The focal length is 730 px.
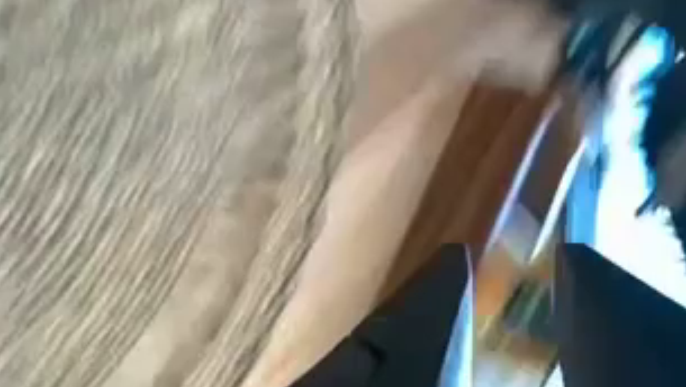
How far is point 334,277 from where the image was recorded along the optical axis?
1.166 ft

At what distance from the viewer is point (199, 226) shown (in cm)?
27.7

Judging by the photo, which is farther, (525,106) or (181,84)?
(525,106)

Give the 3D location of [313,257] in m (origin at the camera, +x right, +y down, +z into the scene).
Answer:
(-0.012, 0.029, 0.339)

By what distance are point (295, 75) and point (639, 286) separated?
8.97 inches

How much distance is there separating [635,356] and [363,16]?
0.891 ft

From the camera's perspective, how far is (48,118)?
0.22 metres

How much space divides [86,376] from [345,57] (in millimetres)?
159

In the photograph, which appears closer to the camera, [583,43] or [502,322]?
[502,322]

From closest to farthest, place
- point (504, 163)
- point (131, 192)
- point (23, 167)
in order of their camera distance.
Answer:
1. point (23, 167)
2. point (131, 192)
3. point (504, 163)

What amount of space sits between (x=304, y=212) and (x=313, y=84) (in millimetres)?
56

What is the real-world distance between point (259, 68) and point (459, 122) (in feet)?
0.55

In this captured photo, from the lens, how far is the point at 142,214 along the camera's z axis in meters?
0.26

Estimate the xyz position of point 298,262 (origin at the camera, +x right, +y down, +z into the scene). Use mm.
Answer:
(-18, 30, 331)

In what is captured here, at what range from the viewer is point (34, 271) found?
23.1cm

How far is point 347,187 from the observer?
1.138ft

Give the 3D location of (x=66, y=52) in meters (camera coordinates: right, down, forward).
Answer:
(-0.078, -0.040, 0.219)

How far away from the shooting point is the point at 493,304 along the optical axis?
1.354 feet

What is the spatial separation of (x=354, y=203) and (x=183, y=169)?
0.358ft

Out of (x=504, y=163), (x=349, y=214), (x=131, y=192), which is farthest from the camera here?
(x=504, y=163)

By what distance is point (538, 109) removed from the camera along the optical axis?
1.325ft

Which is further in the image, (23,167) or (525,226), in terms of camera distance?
(525,226)

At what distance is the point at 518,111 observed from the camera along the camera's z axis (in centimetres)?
40.7
